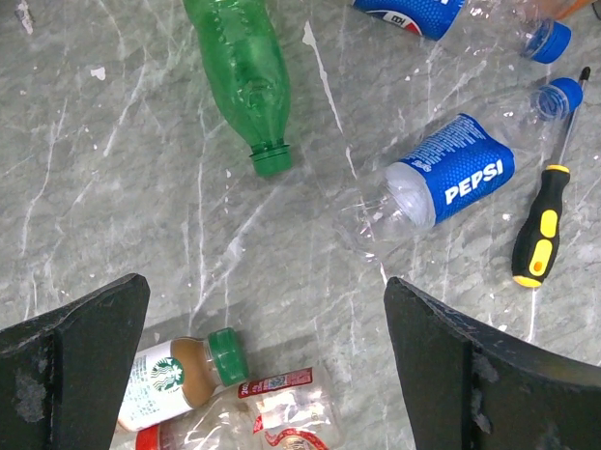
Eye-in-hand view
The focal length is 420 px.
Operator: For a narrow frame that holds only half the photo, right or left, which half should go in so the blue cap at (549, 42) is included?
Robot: right
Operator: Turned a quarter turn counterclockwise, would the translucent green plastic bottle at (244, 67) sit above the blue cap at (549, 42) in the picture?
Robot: no
